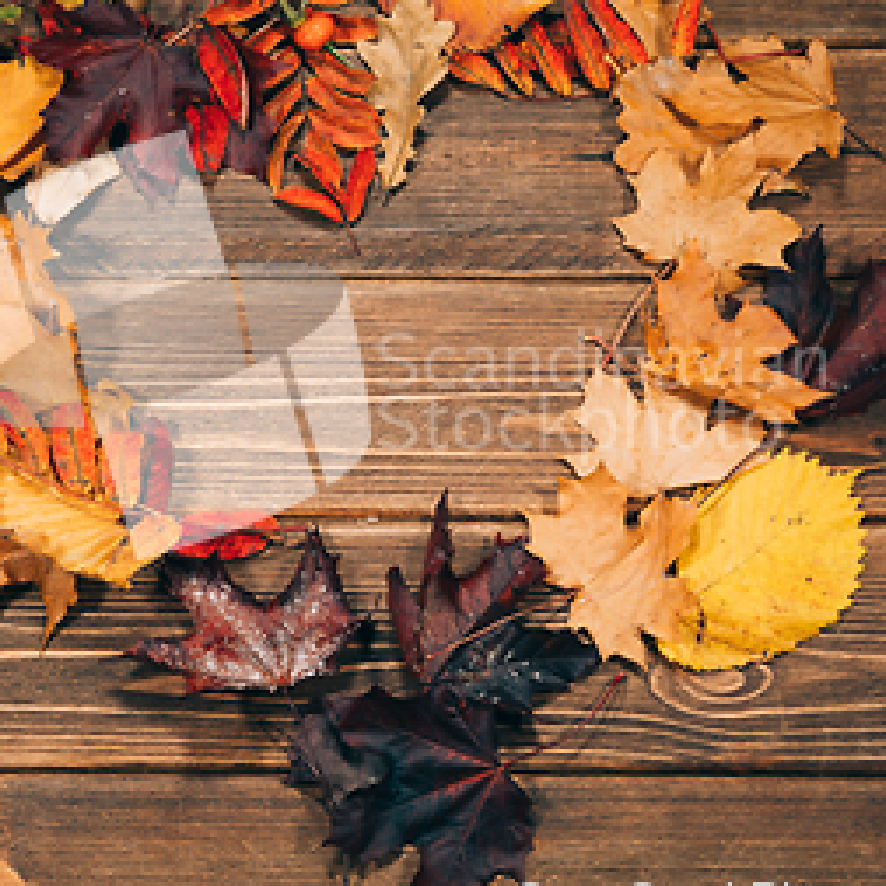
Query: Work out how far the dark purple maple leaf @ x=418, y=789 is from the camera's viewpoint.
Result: 431 millimeters
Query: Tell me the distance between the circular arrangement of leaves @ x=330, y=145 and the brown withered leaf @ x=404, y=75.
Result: 46 millimeters
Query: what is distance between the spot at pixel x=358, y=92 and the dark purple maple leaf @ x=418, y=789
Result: 299 millimeters
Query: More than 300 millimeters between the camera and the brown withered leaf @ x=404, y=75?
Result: Yes
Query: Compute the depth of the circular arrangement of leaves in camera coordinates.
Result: 500 millimeters
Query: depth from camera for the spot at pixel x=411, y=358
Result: 486 millimeters
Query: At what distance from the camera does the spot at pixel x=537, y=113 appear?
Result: 510 millimeters
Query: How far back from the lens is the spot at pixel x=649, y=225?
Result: 485 millimeters
